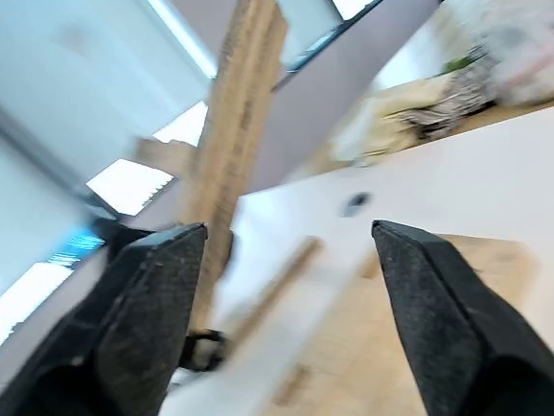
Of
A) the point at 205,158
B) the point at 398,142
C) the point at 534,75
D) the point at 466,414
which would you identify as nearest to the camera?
the point at 466,414

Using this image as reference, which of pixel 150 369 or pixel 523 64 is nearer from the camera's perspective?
pixel 150 369

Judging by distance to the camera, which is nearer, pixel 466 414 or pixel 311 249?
pixel 466 414

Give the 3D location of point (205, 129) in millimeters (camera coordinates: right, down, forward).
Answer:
(-48, -52, 199)

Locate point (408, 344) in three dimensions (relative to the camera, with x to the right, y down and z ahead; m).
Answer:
(0.035, 0.037, 0.076)

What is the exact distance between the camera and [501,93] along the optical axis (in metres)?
0.40

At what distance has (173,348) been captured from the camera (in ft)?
0.25

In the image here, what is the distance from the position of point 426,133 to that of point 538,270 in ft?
1.13

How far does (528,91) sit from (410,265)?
44.7 centimetres

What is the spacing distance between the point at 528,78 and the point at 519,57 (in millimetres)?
32

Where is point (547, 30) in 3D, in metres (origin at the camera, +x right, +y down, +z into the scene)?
(0.353, -0.232, 0.372)

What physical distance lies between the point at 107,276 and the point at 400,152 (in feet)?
1.70

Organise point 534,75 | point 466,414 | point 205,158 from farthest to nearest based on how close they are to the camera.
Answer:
point 534,75 → point 205,158 → point 466,414

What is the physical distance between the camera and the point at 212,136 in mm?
197

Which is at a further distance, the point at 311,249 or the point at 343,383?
the point at 311,249

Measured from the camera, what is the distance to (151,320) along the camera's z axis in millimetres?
66

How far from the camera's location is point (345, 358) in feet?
0.79

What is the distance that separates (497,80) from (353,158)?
23.4 cm

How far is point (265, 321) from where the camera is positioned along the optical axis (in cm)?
36.2

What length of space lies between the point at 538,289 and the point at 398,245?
19.7 cm

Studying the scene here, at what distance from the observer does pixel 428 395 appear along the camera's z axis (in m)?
0.07

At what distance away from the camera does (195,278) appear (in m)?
0.09

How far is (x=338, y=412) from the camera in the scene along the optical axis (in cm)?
20.3
